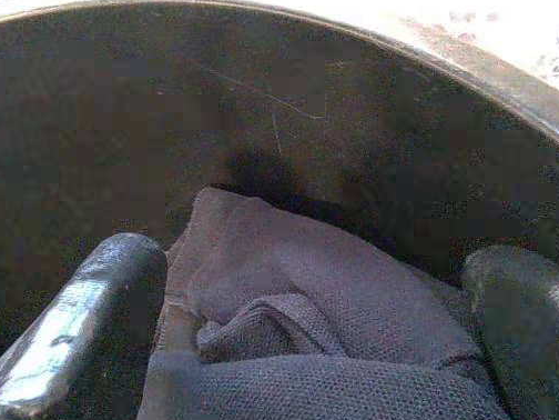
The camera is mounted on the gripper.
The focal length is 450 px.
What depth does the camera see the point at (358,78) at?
It's about 4.2 in away.
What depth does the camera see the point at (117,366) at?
It's about 2.7 in away.
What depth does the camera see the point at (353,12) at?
It's about 3.9 in away.
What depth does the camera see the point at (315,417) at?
It's about 3.3 in away.
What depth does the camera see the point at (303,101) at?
It's about 5.0 in away.
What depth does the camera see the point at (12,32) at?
It's about 5.1 in away.
